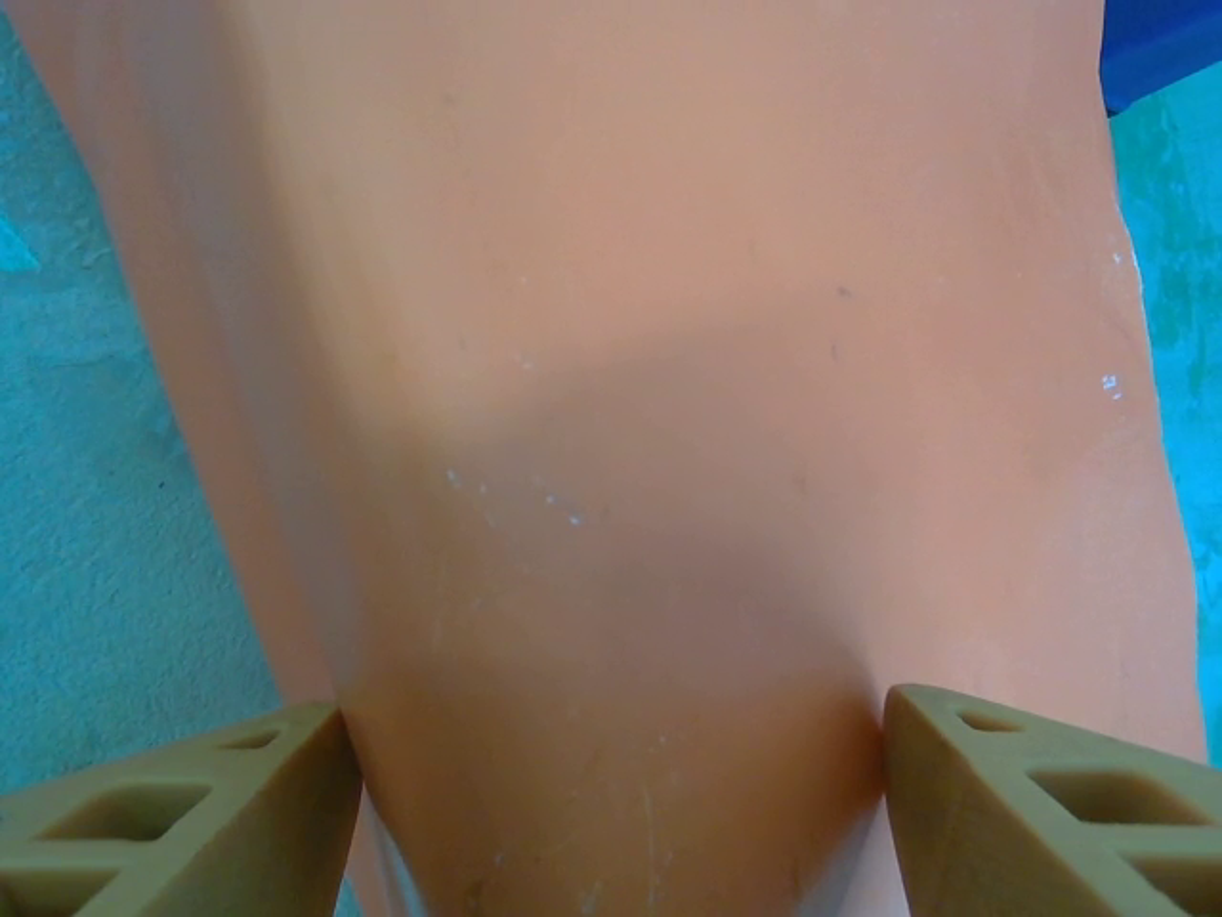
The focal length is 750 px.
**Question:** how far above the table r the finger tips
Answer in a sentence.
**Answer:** The drop is 46 millimetres.

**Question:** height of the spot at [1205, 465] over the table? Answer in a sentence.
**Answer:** It's 0 millimetres up.

